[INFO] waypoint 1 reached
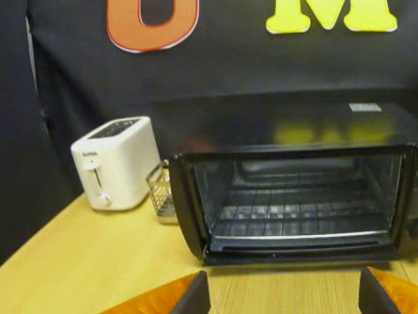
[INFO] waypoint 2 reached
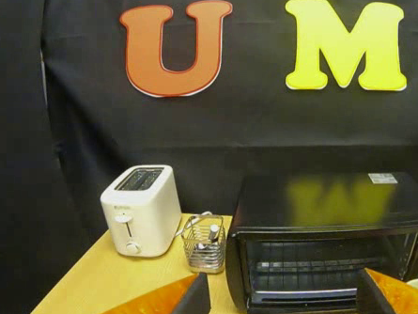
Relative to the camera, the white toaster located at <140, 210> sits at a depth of 527 millimetres.
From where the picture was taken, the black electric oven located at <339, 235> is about 317 millimetres away.
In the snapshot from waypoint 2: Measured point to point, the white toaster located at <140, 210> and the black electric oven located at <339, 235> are 347 millimetres apart.
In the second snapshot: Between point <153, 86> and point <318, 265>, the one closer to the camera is point <318, 265>.
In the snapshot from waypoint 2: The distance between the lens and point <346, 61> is 664 millimetres.
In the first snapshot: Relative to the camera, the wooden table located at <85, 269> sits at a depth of 406 millimetres.
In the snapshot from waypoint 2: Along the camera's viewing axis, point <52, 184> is 786 millimetres out.
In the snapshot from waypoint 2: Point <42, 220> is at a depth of 755 millimetres.
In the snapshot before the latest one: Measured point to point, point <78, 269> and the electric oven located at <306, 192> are 386 millimetres apart.
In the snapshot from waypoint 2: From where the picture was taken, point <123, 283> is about 496 millimetres away.
